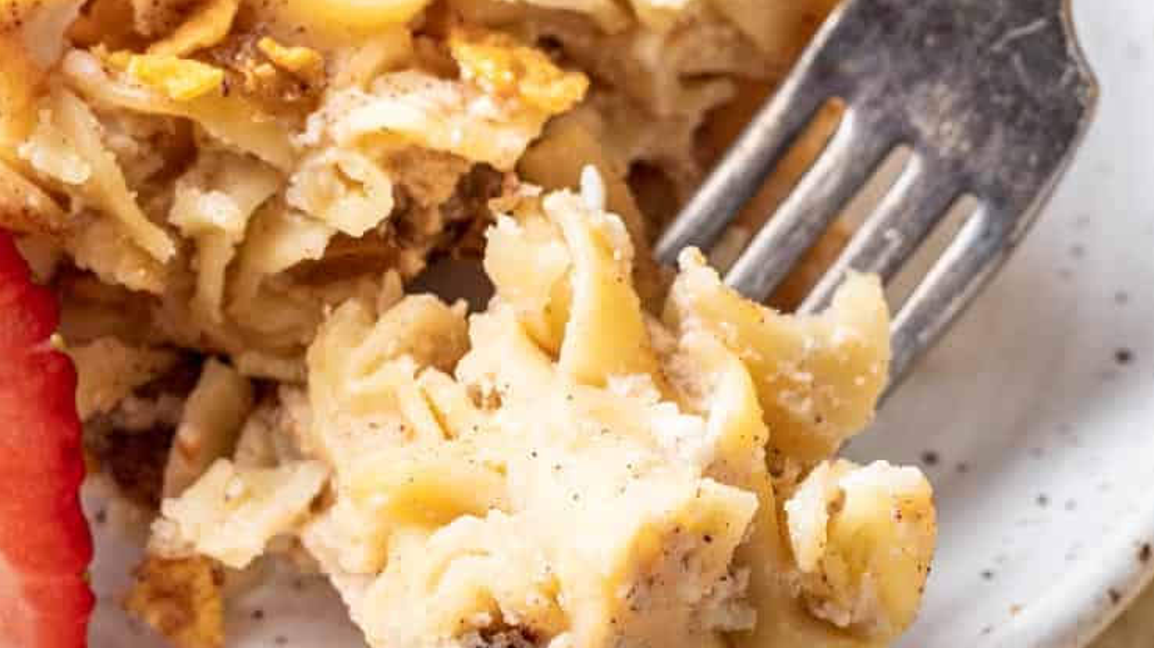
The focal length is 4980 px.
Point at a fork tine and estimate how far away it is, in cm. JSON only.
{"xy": [752, 158], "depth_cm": 41.9}
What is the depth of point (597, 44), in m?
0.42
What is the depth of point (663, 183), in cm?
43.2
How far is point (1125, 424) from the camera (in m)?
0.42
